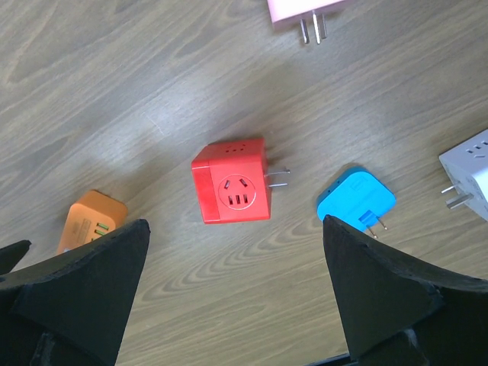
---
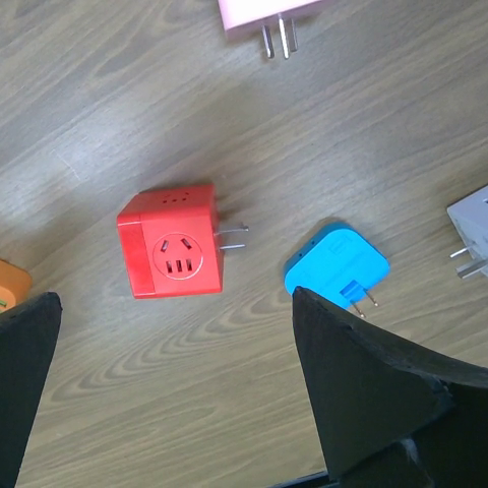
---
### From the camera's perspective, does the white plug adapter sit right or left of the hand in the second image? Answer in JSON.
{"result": "right"}

